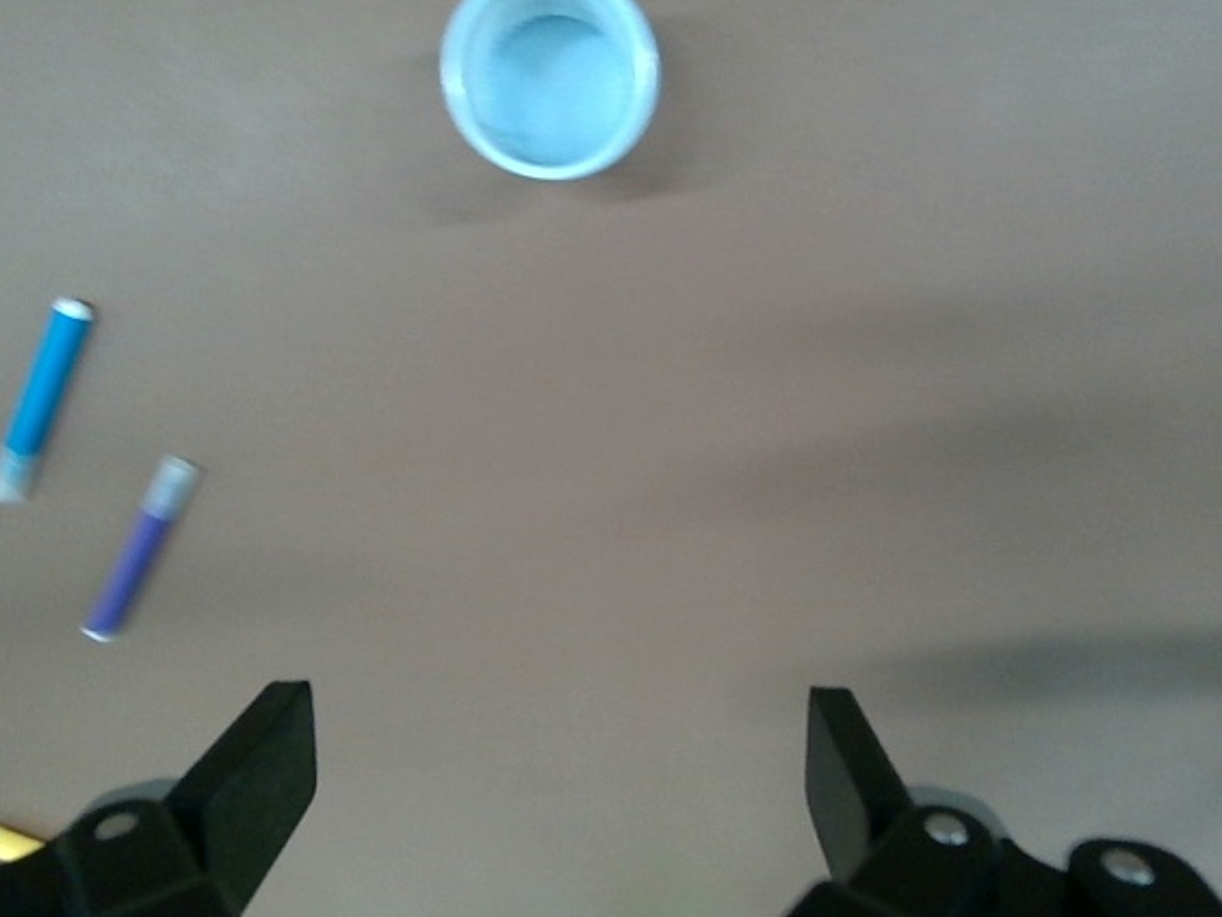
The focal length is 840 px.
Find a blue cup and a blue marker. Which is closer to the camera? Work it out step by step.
Blue cup: pixel (549, 50), depth ≈ 44.8 cm
Blue marker: pixel (20, 451), depth ≈ 49.7 cm
Comparison: 44.8 < 49.7
Closer to the camera: blue cup
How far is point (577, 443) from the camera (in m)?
0.510
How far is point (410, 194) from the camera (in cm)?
47.0
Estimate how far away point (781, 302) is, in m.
0.491
